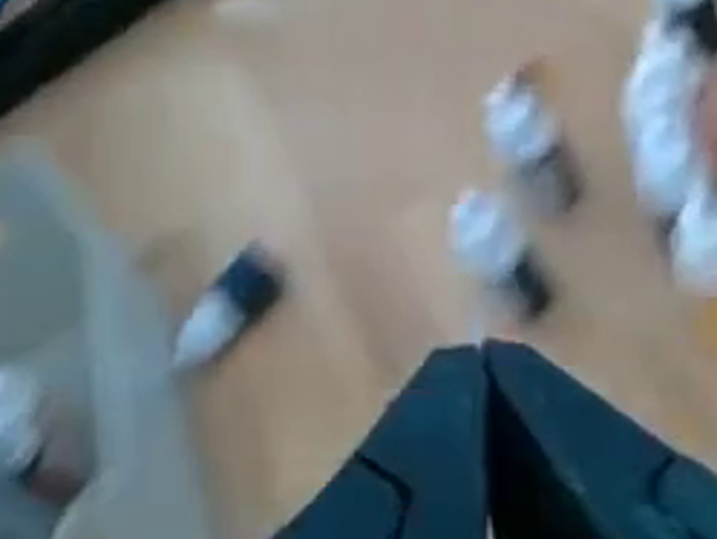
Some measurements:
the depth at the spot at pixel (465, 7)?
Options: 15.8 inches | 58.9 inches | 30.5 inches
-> 15.8 inches
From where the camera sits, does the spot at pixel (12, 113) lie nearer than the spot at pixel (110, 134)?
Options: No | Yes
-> No
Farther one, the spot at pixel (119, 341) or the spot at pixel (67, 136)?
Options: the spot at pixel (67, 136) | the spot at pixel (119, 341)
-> the spot at pixel (67, 136)
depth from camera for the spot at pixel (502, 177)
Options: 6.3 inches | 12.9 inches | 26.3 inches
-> 12.9 inches
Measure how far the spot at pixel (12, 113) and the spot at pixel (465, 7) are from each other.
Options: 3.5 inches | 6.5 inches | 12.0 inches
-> 12.0 inches
